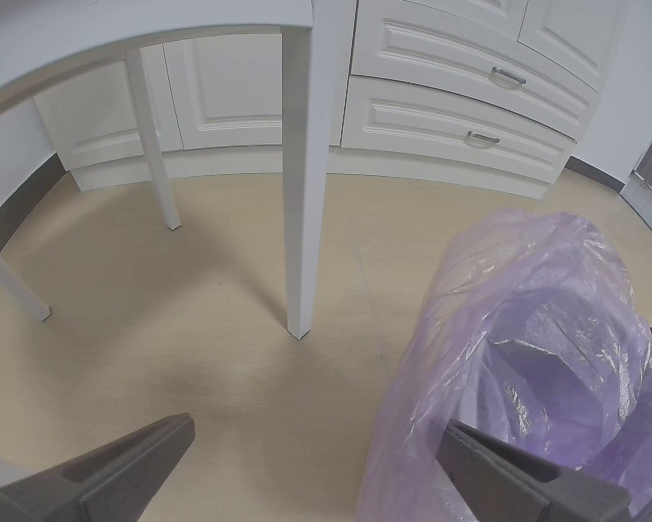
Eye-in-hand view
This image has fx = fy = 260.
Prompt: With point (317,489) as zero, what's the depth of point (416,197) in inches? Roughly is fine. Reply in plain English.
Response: by 18 in

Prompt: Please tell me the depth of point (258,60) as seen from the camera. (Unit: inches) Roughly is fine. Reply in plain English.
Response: It's about 19 in away.

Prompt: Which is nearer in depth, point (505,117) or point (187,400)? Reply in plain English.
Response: Point (187,400).

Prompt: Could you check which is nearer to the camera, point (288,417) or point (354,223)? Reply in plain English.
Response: Point (288,417), it seems.

